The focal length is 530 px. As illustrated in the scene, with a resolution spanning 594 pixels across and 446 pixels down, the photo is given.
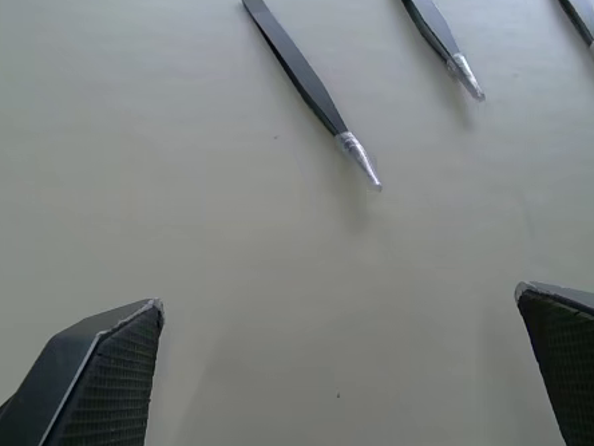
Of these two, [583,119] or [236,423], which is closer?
[236,423]

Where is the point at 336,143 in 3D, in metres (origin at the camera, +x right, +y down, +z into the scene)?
(0.011, -0.022, 0.151)

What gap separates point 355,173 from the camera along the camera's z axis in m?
0.14

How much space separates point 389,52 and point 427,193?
0.06 m

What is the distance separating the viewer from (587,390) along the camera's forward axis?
7.6cm

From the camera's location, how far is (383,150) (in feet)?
0.49

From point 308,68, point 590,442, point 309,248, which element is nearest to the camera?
point 590,442

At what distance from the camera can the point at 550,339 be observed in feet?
0.29

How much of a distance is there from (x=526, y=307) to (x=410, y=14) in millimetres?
131

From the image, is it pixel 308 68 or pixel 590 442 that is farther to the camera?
pixel 308 68

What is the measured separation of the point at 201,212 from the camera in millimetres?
135

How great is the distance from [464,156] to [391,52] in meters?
0.05

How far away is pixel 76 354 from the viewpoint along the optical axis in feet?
0.22

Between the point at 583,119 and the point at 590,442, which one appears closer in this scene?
the point at 590,442

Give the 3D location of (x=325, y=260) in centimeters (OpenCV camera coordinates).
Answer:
(0.7, 0.9, 12.7)

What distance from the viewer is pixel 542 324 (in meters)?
0.09

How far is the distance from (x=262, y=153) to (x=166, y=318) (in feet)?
0.19

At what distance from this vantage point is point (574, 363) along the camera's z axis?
0.264 feet

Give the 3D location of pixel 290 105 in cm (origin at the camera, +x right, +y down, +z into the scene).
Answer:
(-0.2, -3.5, 16.2)

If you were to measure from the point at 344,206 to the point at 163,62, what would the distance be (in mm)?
82

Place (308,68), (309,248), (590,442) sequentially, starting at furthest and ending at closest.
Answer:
(308,68), (309,248), (590,442)

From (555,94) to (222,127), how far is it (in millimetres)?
103

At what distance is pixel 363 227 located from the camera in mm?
134
